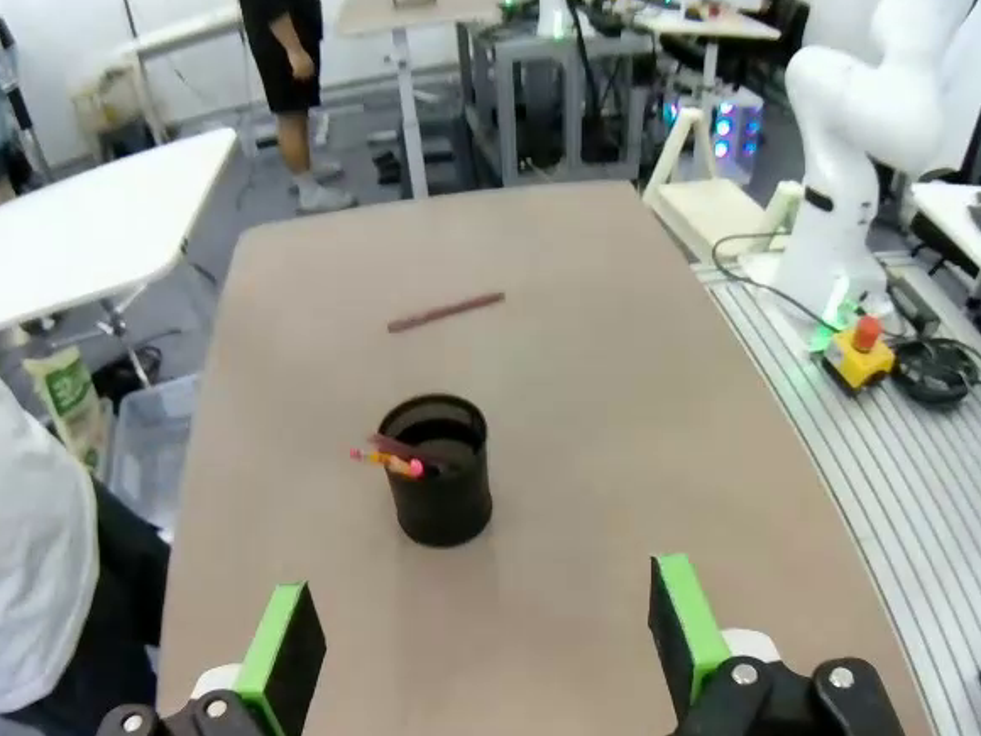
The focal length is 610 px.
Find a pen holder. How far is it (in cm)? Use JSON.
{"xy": [443, 506], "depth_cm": 44.7}
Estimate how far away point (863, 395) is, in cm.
74.3
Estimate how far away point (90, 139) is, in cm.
303.3
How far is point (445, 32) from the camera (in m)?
3.468
